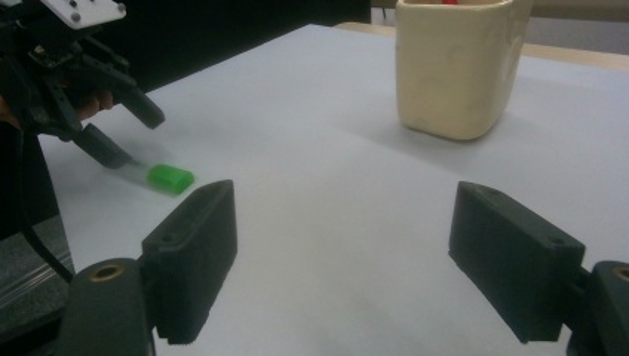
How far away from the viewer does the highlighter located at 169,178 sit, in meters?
Roughly 0.295 m
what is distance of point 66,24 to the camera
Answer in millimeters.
Roughly 238 mm
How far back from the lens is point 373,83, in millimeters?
Roughly 399 mm
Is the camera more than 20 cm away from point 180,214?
No
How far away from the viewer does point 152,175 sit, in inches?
Roughly 12.1 in
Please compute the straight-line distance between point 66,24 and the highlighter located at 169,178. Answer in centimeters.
Roughly 13.9 cm
